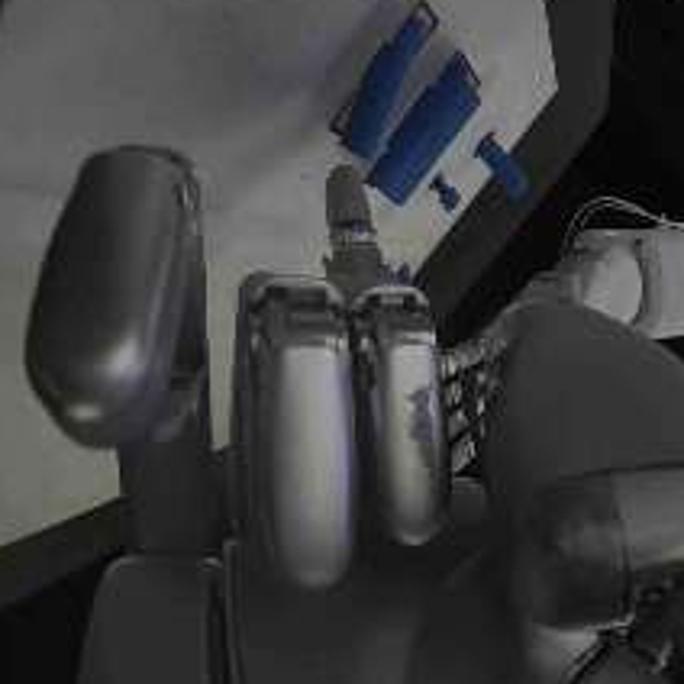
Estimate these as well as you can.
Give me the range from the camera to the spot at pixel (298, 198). 198 millimetres
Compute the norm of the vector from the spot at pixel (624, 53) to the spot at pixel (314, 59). 1427 millimetres
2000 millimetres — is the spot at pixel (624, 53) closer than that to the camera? yes
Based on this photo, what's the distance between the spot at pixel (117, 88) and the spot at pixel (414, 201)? 206 millimetres
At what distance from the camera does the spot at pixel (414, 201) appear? 276 millimetres
